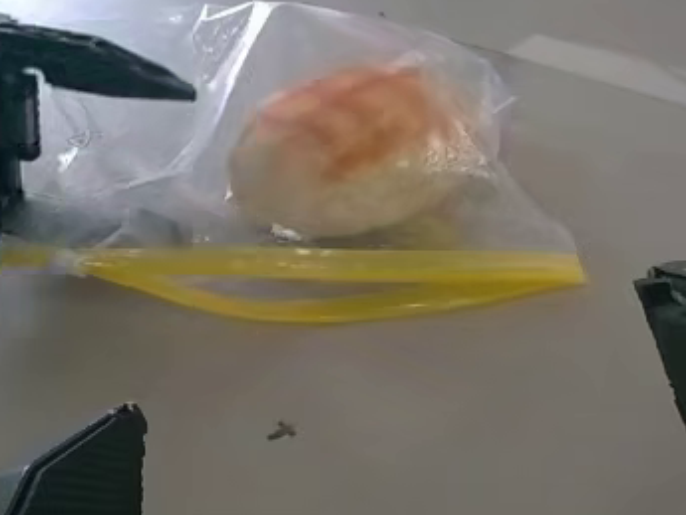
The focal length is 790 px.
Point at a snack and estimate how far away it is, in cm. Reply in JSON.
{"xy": [344, 156], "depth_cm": 27.3}
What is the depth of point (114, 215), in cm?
29.3
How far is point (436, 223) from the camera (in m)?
0.26
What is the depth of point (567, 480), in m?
0.19
